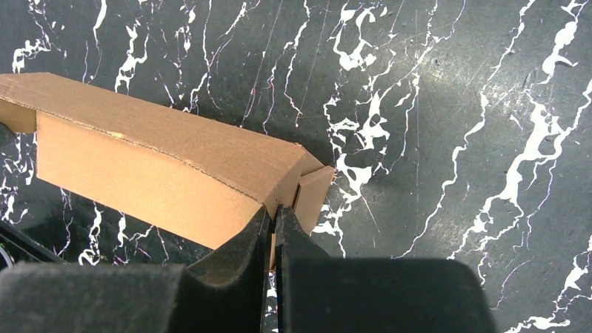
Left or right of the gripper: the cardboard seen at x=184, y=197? Confirmed: left.
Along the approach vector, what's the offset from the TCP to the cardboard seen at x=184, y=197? 24 mm or so.
